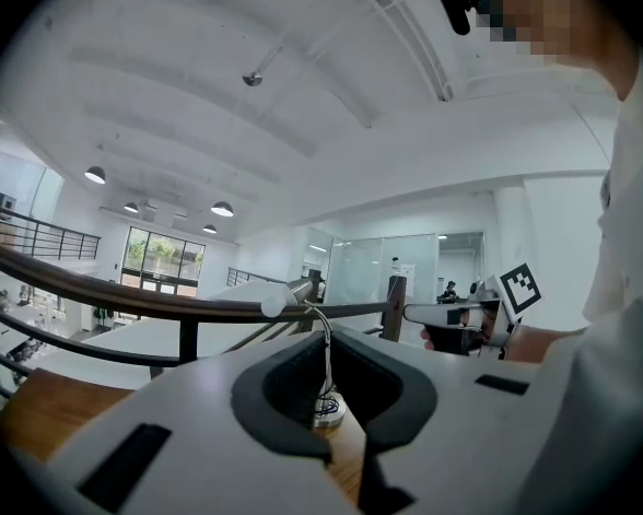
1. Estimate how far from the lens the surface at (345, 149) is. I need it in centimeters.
252.6cm
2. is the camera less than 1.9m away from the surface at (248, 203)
nope
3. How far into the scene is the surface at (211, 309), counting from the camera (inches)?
18.4in
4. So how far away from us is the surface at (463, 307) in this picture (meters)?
0.163m
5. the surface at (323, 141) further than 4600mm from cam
nope
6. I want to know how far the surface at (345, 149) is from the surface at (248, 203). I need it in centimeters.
352.4cm
